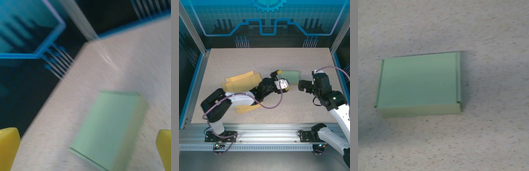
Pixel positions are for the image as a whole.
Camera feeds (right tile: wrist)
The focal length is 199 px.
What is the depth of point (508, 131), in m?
0.34
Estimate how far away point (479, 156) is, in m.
0.33
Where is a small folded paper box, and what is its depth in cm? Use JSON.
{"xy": [419, 84], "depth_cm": 34.7}
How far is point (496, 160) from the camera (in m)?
0.32
